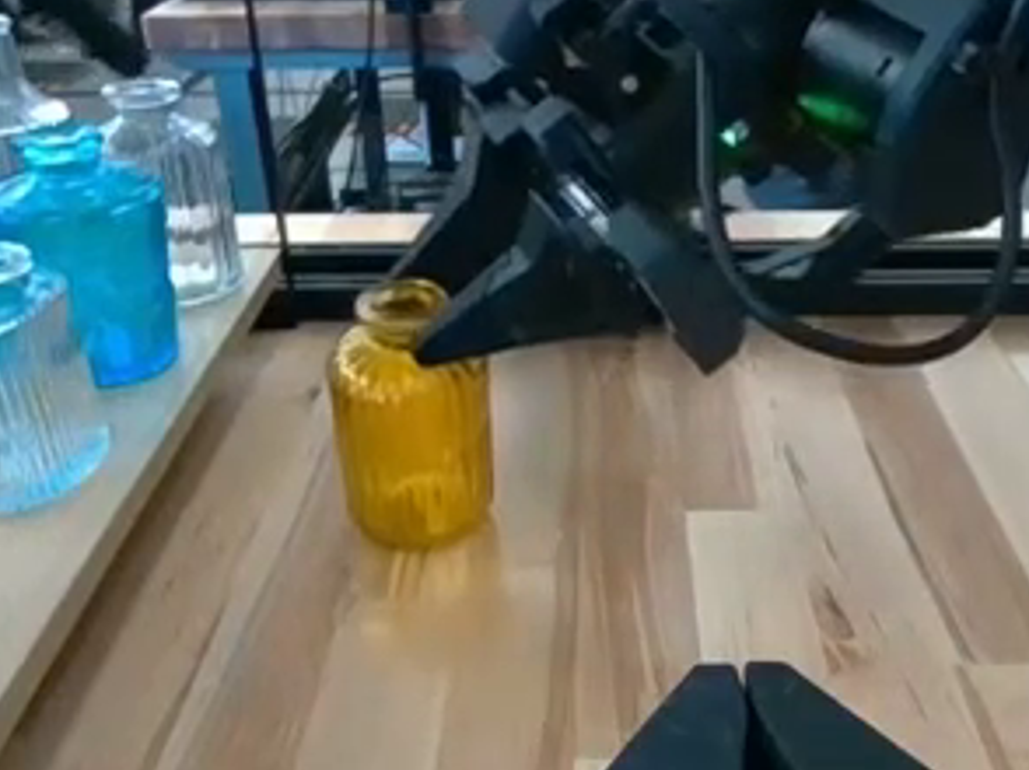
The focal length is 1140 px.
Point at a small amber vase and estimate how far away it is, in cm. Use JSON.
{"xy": [411, 407], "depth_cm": 42.8}
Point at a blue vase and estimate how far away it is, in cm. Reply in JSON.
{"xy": [75, 208], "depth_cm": 44.2}
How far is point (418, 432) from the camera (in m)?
0.434
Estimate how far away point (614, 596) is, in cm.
43.5
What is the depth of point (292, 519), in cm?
47.8
